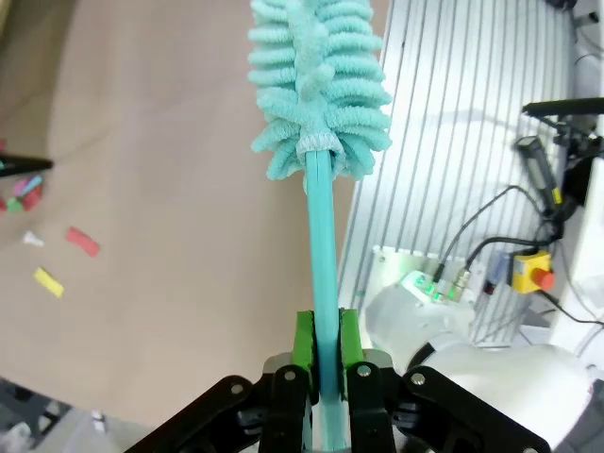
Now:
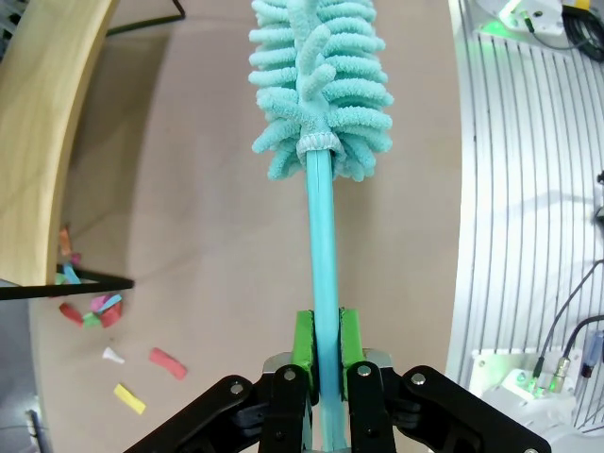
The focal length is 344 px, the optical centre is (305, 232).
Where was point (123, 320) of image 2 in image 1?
[42, 202]
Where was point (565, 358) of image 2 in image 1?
[466, 269]
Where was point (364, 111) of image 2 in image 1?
moved
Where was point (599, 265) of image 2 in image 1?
[513, 190]
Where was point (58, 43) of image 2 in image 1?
out of view
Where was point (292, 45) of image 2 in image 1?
moved
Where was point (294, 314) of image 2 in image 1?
[199, 191]
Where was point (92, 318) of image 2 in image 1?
[15, 203]
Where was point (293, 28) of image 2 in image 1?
moved
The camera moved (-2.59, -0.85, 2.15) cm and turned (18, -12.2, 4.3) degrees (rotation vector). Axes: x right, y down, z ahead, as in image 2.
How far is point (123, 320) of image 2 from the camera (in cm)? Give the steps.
In image 1: (42, 202)
Lens distortion: too large to triangulate
Estimated depth ≈ 40.0 cm
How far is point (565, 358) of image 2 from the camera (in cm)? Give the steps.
In image 1: (466, 269)
Lens distortion: too large to triangulate
Estimated depth ≈ 40.9 cm
